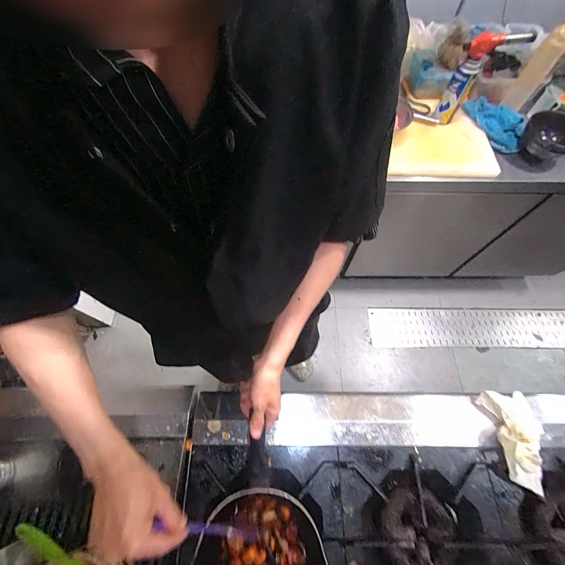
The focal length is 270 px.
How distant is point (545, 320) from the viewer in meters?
1.750

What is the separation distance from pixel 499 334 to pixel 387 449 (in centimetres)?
155.5

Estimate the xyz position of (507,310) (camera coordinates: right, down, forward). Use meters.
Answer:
(1.459, 0.180, 1.778)

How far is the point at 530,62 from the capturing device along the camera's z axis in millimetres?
1030

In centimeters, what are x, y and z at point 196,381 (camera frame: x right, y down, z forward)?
(-19.9, 22.9, 63.7)

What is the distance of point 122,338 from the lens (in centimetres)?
64.1

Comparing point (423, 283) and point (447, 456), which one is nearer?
point (447, 456)

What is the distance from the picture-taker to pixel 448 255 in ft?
5.651

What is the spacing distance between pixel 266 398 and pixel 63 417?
0.275 metres

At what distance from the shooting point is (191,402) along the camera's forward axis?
2.016ft

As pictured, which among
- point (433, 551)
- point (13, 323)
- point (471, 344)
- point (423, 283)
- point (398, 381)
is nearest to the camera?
point (13, 323)

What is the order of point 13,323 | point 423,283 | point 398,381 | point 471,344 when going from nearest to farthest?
point 13,323 → point 398,381 → point 471,344 → point 423,283

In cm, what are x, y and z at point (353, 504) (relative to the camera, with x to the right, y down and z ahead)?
(13.9, 43.2, 53.6)

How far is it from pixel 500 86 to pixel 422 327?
120.1cm

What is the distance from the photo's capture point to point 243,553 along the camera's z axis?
0.475 meters

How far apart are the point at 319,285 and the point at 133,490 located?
37.2 cm

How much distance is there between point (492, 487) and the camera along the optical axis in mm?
550

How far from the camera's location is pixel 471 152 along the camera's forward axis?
38.69 inches

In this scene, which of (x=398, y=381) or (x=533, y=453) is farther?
(x=398, y=381)

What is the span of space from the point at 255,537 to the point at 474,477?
0.446 meters

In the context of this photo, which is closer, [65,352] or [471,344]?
[65,352]

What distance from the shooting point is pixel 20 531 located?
0.349 m

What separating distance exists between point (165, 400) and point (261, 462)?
0.852 ft
